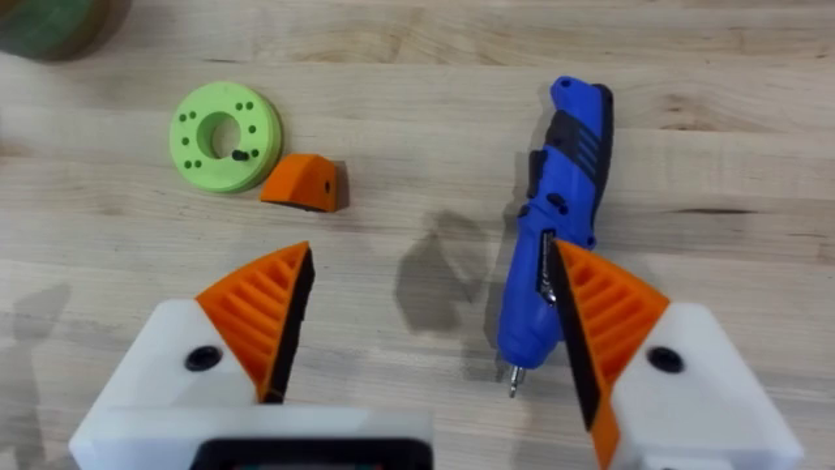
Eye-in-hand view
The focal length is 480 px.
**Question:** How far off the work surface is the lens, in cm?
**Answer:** 36.9

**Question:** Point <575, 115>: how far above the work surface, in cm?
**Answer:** 3.6

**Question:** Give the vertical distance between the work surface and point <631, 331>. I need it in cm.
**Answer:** 25.8

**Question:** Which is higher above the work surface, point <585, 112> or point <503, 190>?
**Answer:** point <585, 112>

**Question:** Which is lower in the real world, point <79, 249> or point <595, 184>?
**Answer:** point <79, 249>

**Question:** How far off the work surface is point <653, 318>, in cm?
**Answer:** 25.4

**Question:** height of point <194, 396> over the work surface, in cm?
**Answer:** 28.9

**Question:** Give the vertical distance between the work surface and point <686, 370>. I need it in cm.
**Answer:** 27.0

